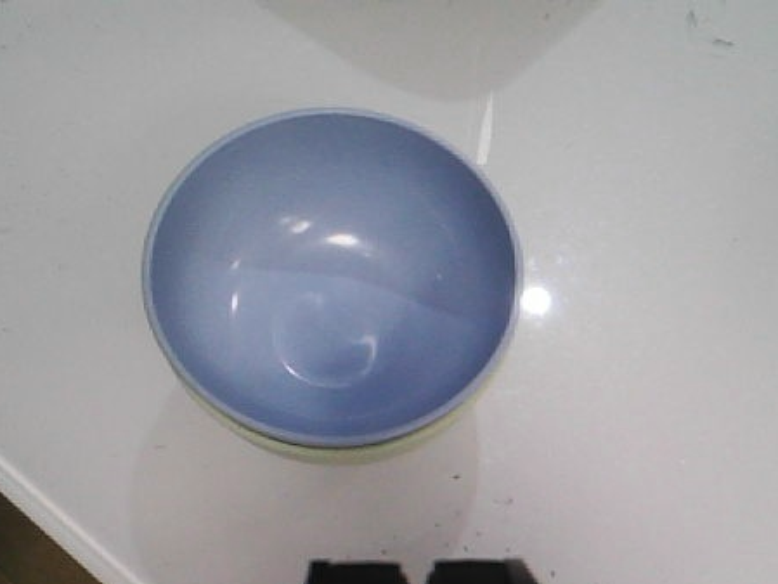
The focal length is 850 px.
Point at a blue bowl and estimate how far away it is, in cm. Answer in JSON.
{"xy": [331, 259], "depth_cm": 36.2}
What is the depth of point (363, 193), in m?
0.349
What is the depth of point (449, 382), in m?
0.321
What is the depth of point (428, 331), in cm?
35.0
